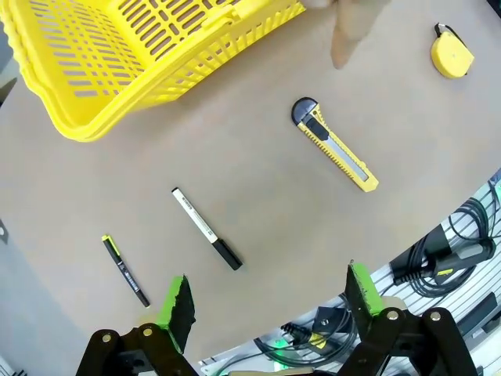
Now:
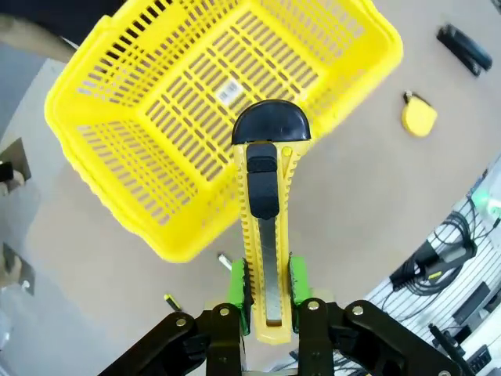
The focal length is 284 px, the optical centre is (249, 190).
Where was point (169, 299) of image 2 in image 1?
[107, 241]
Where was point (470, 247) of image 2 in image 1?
[487, 246]
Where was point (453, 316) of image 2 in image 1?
hidden
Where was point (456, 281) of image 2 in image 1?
[464, 286]
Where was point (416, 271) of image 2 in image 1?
[424, 264]
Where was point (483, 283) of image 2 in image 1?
[491, 294]
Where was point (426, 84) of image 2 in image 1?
[460, 24]
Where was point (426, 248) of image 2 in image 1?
[438, 237]
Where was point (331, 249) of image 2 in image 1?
[326, 204]
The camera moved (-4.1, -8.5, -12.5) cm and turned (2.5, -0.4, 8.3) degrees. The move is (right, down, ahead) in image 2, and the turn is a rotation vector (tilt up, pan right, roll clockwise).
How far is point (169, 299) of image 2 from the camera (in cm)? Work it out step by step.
Match in image 1: (107, 241)
Lens distortion: too large to triangulate
Depth ≈ 50.9 cm
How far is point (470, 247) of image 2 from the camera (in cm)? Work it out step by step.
Match in image 1: (487, 246)
Lens distortion: too large to triangulate
Depth ≈ 56.2 cm
